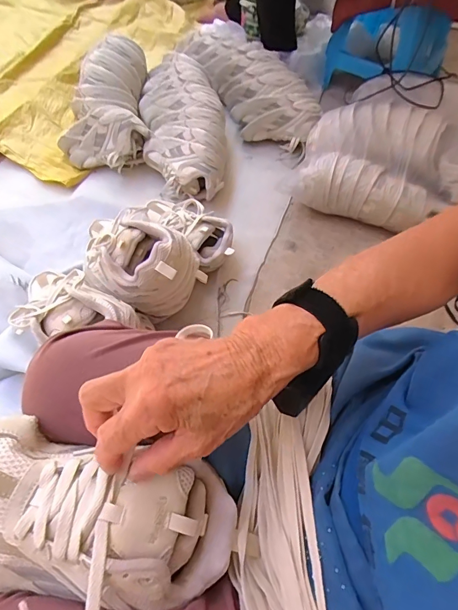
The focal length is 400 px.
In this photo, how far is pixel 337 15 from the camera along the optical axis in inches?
44.31

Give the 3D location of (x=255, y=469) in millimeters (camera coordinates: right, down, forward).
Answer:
(23, 138, 340)

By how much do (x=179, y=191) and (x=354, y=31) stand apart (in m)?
0.879

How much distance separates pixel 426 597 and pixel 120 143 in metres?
1.031

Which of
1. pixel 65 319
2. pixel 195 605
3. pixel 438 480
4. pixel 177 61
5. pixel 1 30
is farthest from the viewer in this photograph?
pixel 1 30

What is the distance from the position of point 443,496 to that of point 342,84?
146.3 cm

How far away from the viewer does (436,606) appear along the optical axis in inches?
8.86

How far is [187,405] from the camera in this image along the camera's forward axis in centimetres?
23.7

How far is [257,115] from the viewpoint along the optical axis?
1121mm

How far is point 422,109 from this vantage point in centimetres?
99.0

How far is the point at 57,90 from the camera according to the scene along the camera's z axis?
122.2 cm

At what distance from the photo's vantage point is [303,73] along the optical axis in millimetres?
1306

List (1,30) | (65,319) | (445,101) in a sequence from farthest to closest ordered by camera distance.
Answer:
1. (1,30)
2. (445,101)
3. (65,319)

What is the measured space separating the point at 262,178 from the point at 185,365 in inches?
37.01

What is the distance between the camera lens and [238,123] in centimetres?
117.1

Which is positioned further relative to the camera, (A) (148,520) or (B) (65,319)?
(B) (65,319)

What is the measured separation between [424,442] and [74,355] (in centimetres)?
25.9

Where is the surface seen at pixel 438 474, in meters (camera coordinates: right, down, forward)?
(0.119, 0.095, 0.228)

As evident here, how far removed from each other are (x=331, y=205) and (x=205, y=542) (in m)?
0.835

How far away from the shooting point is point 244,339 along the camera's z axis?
0.267 meters

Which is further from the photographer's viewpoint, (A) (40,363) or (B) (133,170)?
(B) (133,170)

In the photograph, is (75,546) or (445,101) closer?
(75,546)

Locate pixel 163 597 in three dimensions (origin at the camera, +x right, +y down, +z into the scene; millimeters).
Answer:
(-45, 199, 275)
